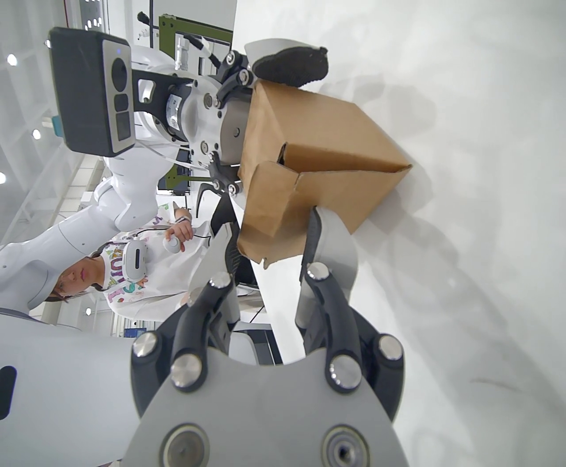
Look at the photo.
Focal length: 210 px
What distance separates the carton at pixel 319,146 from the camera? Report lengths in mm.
98

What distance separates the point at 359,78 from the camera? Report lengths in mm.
158

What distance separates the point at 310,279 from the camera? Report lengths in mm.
85

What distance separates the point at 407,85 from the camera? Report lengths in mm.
125

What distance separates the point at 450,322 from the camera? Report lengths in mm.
112

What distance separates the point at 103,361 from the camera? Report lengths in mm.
350

